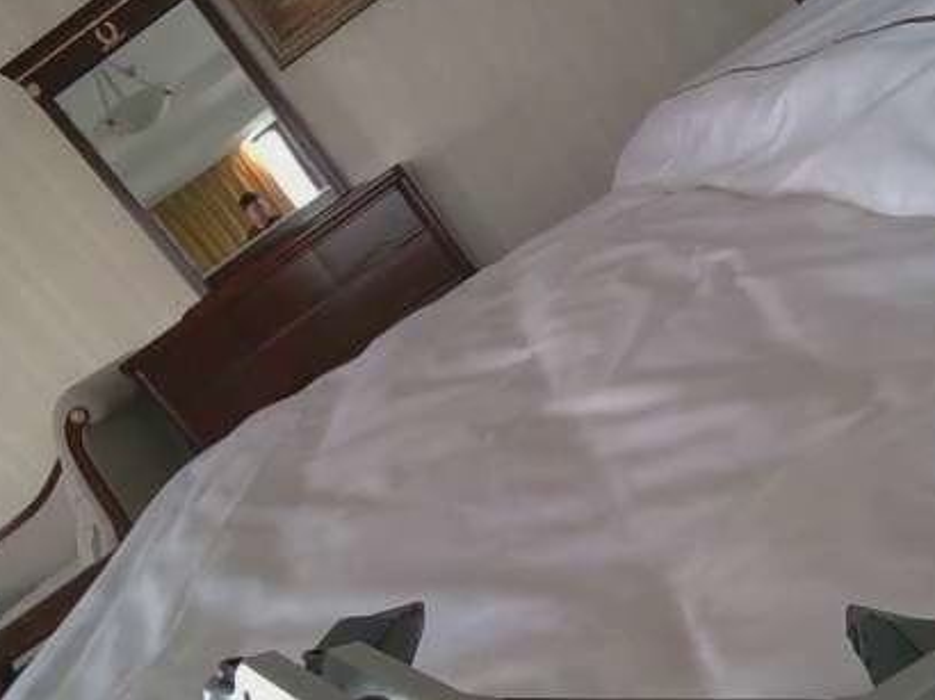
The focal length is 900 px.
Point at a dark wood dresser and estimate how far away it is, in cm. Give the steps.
Position in the image: (302, 308)
Edges: (162, 405), (435, 215)
Size in pixels = √((435 - 162)² + (405 - 215)²) = 333 px
Real size ≈ 114.6 cm
Depth = focal length · real size / size in pixels = 900 · 114.6 / 333 = 309.7 cm
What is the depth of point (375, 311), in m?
3.061
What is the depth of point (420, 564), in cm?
56.7
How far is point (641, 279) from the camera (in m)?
0.783
